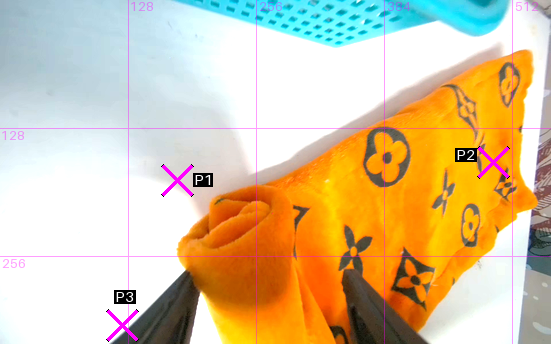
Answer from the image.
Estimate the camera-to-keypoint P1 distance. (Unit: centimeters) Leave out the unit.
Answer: 14
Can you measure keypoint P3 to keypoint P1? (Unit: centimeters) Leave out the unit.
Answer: 10
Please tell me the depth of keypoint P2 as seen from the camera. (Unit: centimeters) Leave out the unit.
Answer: 27
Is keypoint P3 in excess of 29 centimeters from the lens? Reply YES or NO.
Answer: NO.
